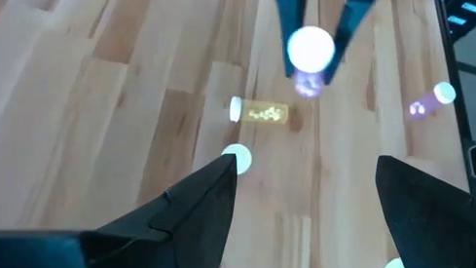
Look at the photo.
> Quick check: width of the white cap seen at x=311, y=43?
1.1 in.
